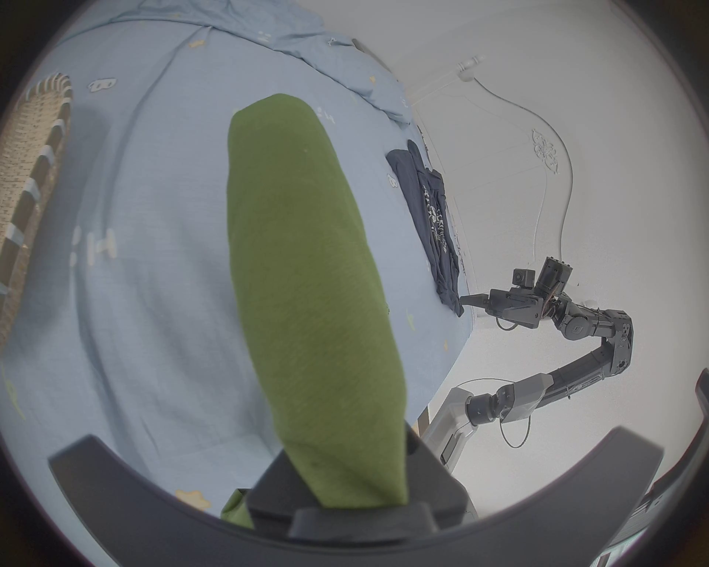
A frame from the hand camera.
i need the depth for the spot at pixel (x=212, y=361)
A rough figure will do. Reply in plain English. 14 cm from the camera.
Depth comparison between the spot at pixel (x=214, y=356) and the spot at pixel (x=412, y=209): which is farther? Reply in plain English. The spot at pixel (x=412, y=209), I'd say.
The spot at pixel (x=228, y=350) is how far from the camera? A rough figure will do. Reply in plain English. 15 cm, roughly.
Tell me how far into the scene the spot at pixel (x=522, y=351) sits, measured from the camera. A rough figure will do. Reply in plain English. 69 cm or so.
